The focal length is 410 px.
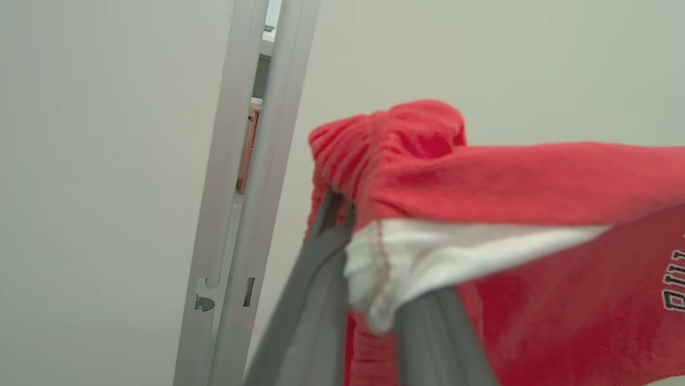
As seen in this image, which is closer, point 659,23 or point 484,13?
point 484,13

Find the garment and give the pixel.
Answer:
(599, 299)

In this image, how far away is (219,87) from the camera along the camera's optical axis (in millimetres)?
398

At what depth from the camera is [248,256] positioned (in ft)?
1.532

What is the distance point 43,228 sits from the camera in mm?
367

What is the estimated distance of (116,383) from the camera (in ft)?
1.447

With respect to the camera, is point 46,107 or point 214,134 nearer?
point 46,107

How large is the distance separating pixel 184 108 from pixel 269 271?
0.206 m

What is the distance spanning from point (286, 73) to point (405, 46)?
15.3cm

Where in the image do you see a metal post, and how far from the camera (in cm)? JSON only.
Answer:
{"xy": [262, 116], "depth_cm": 42.9}

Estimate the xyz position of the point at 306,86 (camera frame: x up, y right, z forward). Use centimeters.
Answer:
(11.6, -3.9, 43.8)

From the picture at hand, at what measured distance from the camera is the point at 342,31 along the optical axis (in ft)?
1.433

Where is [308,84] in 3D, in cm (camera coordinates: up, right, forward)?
(11.8, -3.6, 43.8)

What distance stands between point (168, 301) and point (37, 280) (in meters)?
0.118

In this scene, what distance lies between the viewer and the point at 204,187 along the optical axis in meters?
0.421

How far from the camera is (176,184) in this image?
16.06 inches

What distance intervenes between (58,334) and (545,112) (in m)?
0.676

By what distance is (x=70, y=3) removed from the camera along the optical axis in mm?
324
